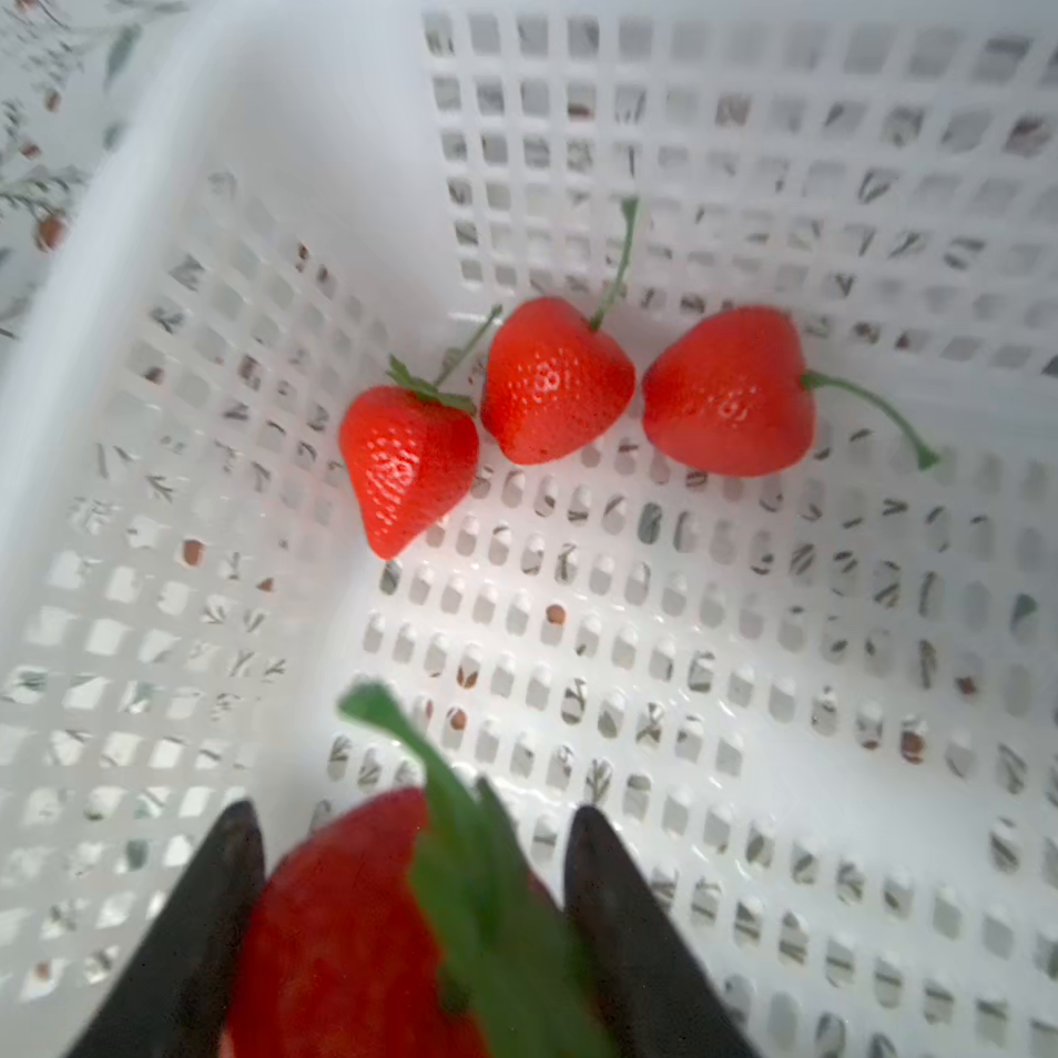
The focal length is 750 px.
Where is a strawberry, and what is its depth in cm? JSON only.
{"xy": [725, 388], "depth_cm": 17.3}
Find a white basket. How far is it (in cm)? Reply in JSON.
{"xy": [1044, 753], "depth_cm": 16.7}
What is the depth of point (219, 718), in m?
0.188
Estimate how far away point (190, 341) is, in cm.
15.7
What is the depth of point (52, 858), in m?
0.149
